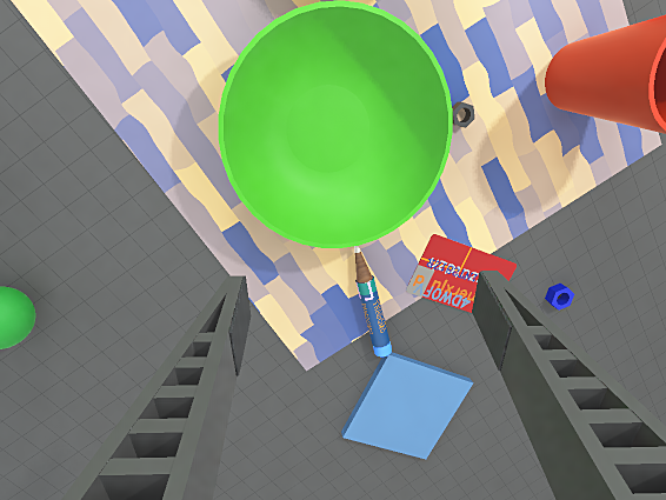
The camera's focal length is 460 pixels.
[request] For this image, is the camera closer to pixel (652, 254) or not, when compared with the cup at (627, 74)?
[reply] no
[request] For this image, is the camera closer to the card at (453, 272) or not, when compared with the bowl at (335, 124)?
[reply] no
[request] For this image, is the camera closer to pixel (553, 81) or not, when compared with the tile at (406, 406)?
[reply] yes
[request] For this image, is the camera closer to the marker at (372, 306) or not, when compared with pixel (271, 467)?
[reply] yes
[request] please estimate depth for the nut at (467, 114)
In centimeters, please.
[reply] about 33.7 centimeters
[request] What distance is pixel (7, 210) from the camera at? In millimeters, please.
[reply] about 304 millimeters
